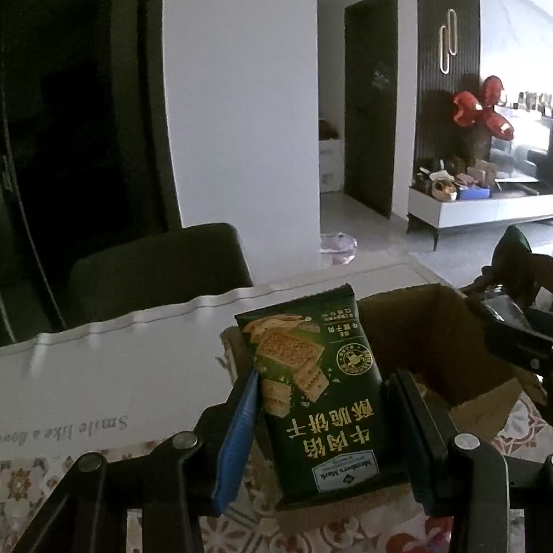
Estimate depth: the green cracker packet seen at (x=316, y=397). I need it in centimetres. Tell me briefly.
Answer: Approximately 11.0 cm.
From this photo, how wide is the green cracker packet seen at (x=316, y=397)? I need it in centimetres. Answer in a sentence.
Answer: I'd estimate 4.2 cm.
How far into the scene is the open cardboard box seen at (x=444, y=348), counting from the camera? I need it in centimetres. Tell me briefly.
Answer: Roughly 36.0 cm from the viewpoint.
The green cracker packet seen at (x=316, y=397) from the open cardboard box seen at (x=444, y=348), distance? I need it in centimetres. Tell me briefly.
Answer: About 28.8 cm apart.
